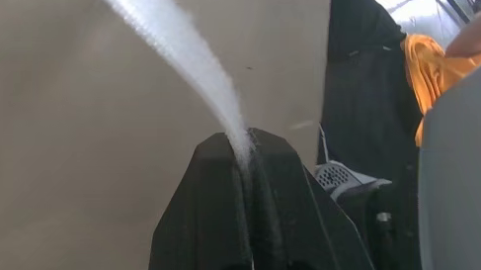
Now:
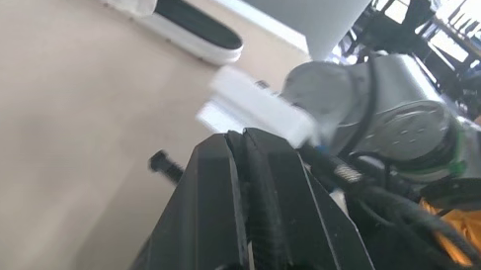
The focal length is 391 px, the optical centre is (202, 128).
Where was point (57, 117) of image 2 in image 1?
out of view
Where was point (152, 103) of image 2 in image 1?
out of view
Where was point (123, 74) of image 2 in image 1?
out of view
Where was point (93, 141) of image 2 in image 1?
out of view
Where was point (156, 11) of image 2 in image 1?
out of view
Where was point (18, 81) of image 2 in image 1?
out of view
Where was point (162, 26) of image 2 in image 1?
out of view
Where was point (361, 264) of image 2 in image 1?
on the gripper
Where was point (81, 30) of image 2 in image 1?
out of view
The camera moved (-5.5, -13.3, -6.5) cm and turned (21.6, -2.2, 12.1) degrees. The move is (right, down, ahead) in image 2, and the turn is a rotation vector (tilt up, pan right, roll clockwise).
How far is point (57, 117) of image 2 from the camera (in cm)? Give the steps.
In image 1: out of view, so can't triangulate
Estimated depth ≈ 27.3 cm
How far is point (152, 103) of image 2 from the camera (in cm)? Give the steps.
In image 1: out of view, so can't triangulate
Estimated depth ≈ 34.7 cm
